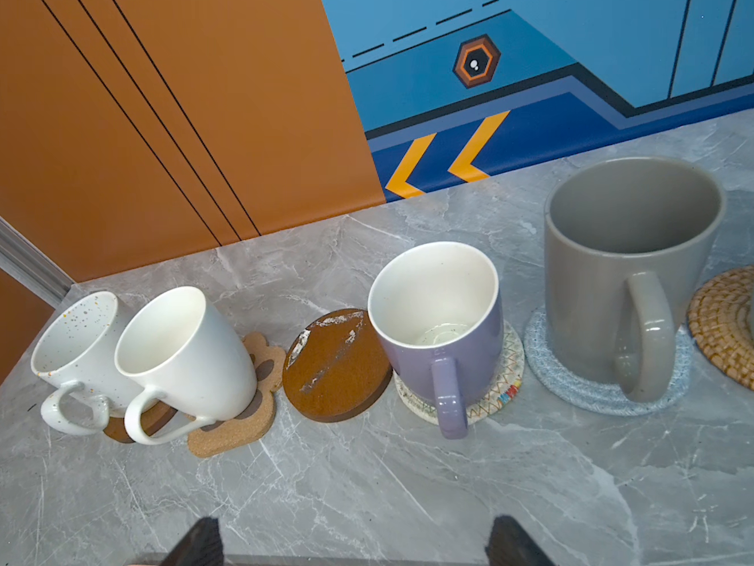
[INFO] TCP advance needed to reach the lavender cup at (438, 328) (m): 0.23
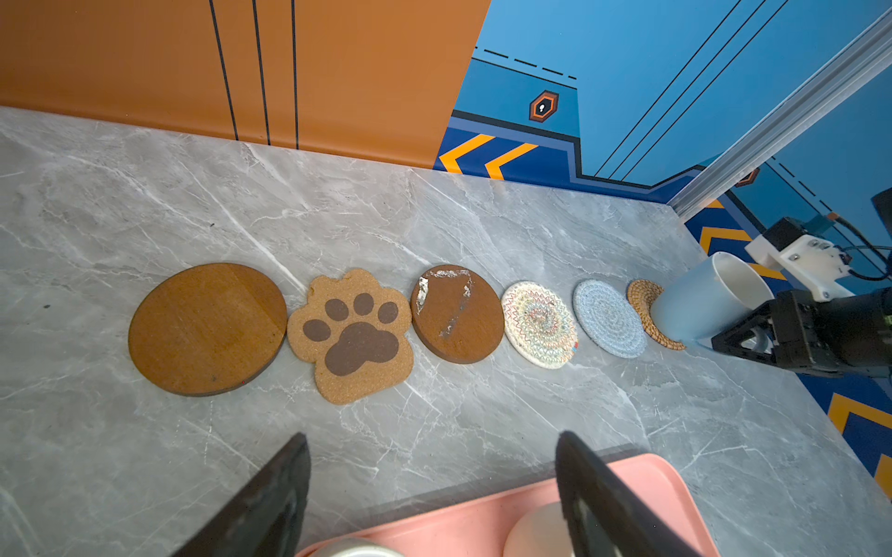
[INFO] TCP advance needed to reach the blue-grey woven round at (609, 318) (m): 0.28
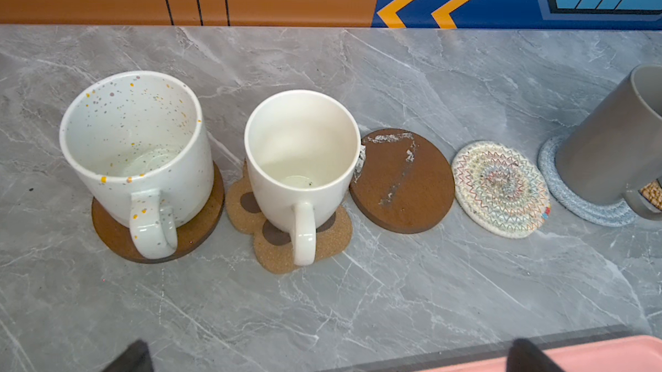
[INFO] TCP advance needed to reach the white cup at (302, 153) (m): 0.23
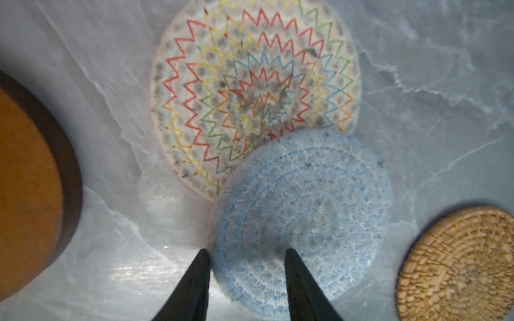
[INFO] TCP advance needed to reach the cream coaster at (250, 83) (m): 0.03
